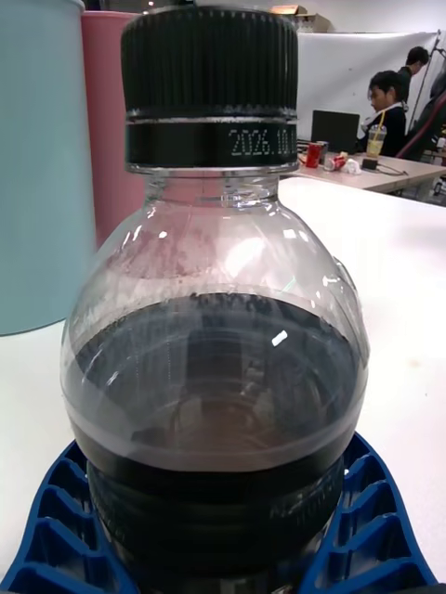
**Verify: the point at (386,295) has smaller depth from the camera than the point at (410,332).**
no

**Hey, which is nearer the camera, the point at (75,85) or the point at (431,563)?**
point at (431,563)

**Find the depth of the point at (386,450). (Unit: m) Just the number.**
0.209

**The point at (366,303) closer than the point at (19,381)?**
no

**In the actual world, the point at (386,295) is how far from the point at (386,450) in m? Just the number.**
0.212

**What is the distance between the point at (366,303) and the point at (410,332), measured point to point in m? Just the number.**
0.054

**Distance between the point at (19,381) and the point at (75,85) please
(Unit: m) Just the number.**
0.205

